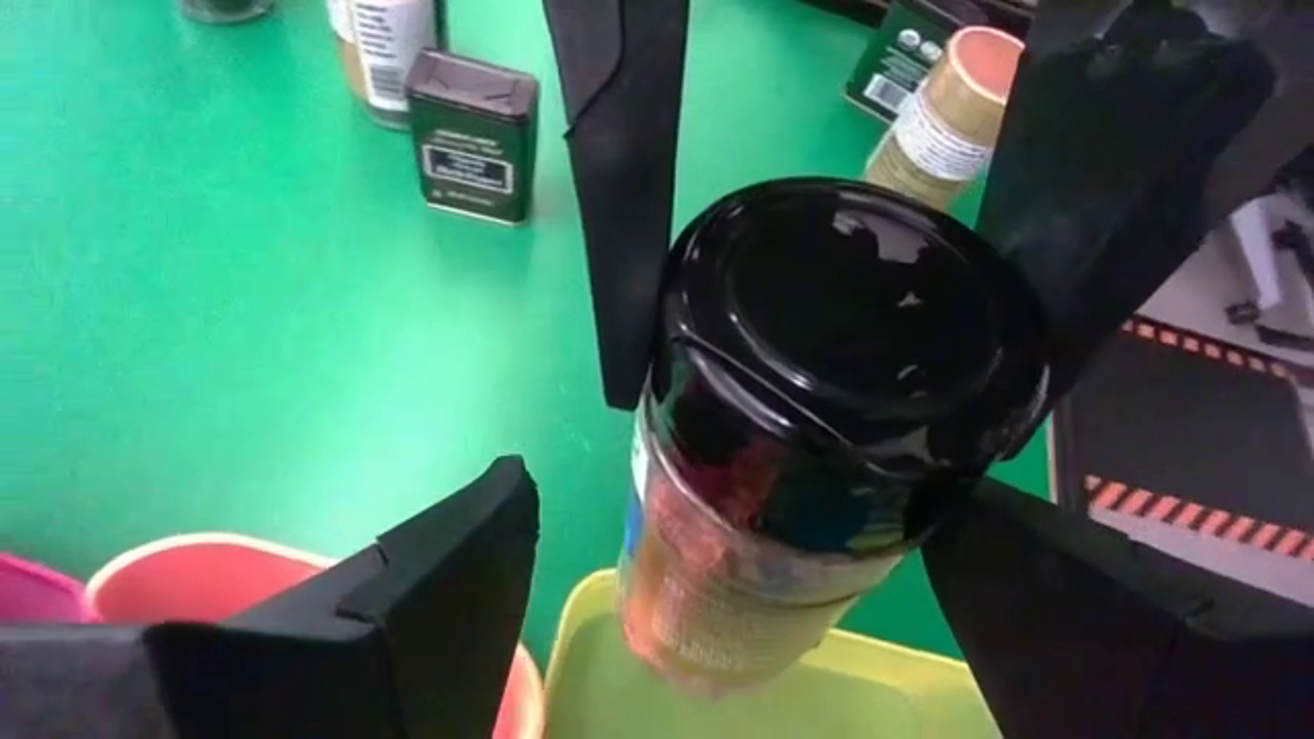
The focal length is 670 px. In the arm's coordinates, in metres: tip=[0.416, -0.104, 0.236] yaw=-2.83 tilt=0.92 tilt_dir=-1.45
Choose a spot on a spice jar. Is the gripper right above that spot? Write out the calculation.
Spice jar: at (842, 391)
Going straight down, the gripper lands at: (724, 491)
Offset right in the image ≈ -0.004 m
Offset up in the image ≈ -0.009 m, after correcting for the viewing angle (in raw pixels, the point is above the landing spot)
Image right, in the arm's axes = (cos(yaw), sin(yaw)) = (cos(-2.83), sin(-2.83)) = (-0.952, -0.307)
Image up, in the arm's axes = (-sin(yaw), cos(yaw)) = (0.307, -0.952)
Move = offset right * image right + offset up * image up = -0.004 * (-0.952, -0.307) + (-0.009) * (0.307, -0.952) = (0.001, 0.010) m
New position = tip + move = (0.416, -0.104) + (0.001, 0.010) = (0.417, -0.094) m
Length of the move = sqrt(0.001^2 + 0.010^2) = 0.010 m
Lined up (within 0.02 m)? 0.010 < 0.02, so yes
